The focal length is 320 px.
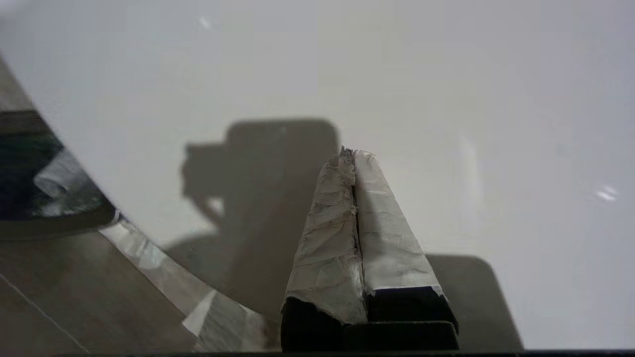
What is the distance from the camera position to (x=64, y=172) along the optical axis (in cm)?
57.5

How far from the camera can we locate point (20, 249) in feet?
1.752

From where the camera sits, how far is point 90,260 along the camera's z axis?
25.92 inches

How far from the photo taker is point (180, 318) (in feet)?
2.594

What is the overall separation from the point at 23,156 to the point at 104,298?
295 mm

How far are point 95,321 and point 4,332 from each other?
0.485 feet

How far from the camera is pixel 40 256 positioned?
0.559 meters

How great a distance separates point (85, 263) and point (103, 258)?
0.062 meters

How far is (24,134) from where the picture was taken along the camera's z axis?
1.502ft

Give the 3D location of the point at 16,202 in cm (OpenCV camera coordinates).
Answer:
(-48.2, 3.1, 50.3)

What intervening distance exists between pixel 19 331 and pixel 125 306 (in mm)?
222

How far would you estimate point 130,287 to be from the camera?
710 millimetres

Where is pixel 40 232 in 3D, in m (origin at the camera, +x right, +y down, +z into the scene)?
(-0.410, 0.073, 0.465)

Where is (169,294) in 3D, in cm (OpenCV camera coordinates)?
(-37.4, 28.3, 80.1)

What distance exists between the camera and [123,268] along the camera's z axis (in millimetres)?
735

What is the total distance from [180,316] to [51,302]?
33.4 centimetres

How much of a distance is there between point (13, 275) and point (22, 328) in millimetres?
96

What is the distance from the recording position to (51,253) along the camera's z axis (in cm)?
58.4
